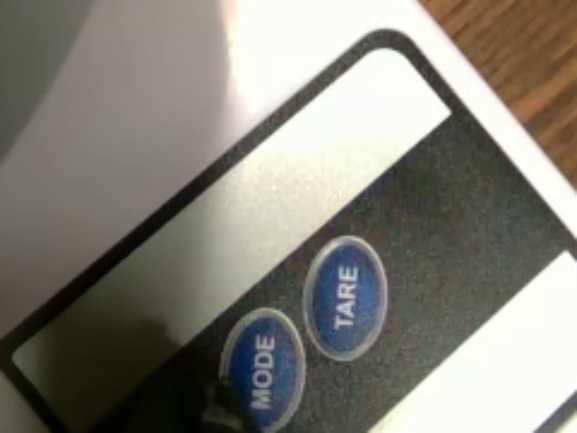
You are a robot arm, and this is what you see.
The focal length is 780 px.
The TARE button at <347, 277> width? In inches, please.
~0.4 inches
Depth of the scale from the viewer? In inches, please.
~4.0 inches
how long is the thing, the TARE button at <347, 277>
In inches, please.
~0.6 inches
